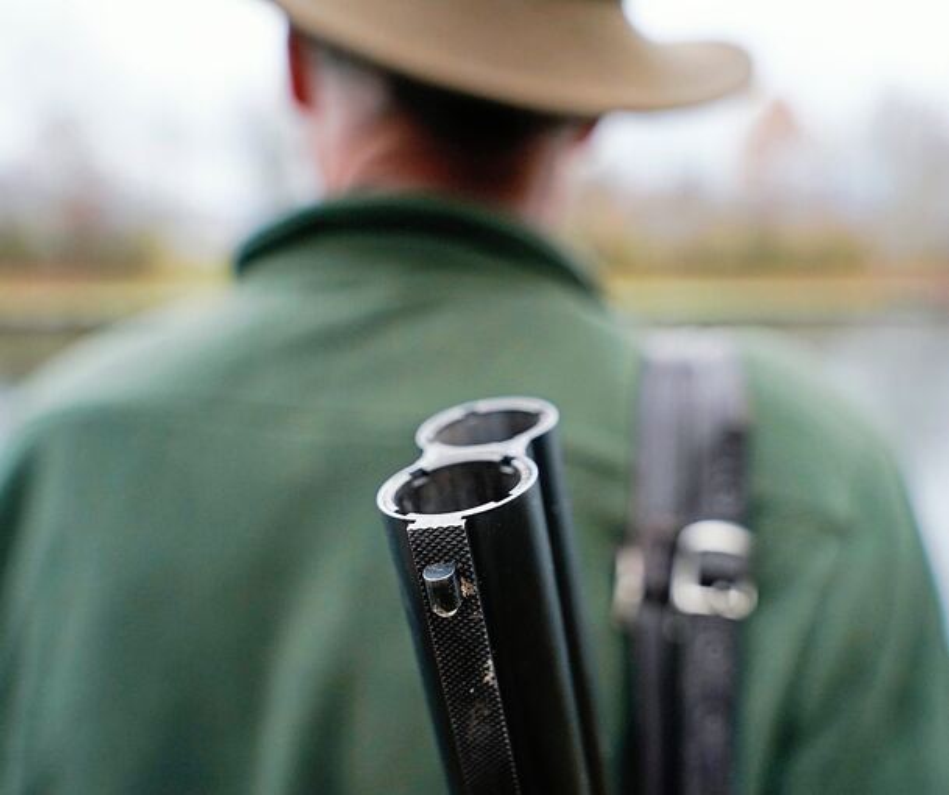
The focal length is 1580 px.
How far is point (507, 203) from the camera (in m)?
0.83
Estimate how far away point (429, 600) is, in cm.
54.9
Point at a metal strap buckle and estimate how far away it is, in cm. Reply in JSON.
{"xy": [695, 579], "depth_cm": 72.1}
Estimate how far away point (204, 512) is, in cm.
76.4
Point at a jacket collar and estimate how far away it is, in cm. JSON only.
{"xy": [416, 225], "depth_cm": 82.6}
